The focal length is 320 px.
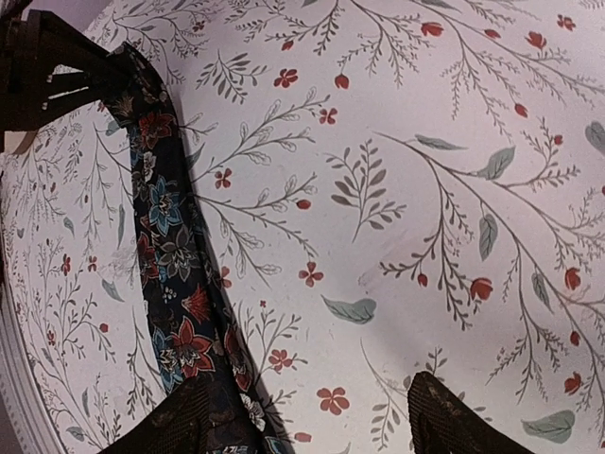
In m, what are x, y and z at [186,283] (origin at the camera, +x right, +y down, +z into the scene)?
(-0.066, 0.033, 0.173)

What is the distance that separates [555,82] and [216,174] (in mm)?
226

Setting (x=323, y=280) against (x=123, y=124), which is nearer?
(x=323, y=280)

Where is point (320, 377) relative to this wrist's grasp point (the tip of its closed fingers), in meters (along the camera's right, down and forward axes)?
(0.008, 0.027, 0.061)

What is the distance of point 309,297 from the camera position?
16.6 cm

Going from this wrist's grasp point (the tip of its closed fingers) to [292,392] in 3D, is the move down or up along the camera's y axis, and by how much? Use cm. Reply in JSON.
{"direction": "down", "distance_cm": 3.7}

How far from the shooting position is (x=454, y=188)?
154 millimetres

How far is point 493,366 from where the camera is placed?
0.129 m

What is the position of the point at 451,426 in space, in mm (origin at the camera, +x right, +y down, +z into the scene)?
(35, 48, 61)

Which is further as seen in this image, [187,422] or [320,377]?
[320,377]

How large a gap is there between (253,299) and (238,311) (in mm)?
12

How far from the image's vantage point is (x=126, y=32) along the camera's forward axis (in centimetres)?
29.5

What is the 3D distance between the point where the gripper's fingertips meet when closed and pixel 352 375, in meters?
0.066

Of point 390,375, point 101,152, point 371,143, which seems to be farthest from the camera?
point 101,152

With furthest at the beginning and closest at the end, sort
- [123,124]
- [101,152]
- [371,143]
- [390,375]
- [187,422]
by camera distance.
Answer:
1. [101,152]
2. [123,124]
3. [371,143]
4. [390,375]
5. [187,422]

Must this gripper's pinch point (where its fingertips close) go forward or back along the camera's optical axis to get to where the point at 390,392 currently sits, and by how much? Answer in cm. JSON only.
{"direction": "forward", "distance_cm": 4.9}

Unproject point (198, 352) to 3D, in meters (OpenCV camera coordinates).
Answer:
(-0.058, 0.070, 0.161)

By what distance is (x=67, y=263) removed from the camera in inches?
9.42

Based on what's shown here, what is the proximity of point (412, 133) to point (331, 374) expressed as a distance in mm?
135

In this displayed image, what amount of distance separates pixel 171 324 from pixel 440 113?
195 mm

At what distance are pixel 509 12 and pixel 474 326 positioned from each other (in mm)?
209

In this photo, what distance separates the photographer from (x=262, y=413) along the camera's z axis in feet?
0.497

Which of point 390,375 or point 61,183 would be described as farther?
point 61,183

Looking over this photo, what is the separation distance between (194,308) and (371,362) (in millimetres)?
99

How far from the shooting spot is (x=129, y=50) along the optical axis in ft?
0.587

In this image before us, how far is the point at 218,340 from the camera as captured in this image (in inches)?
6.39

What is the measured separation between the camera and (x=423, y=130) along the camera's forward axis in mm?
165
